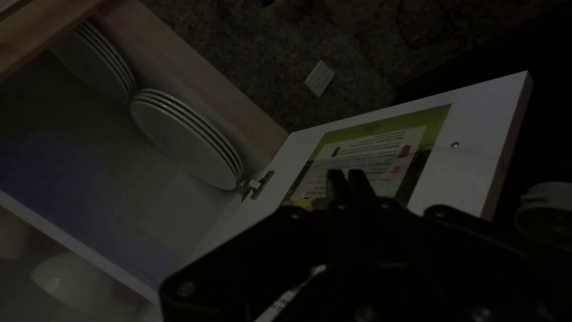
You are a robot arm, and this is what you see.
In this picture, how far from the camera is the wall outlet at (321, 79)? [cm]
Roughly 105.7cm.
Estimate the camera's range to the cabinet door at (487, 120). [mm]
Roughly 304mm.
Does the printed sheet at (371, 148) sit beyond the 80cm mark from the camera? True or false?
False.
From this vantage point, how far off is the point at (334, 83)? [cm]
Roughly 108.1cm.
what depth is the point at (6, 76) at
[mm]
Roughly 452mm.
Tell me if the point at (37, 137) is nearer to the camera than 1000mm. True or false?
True.
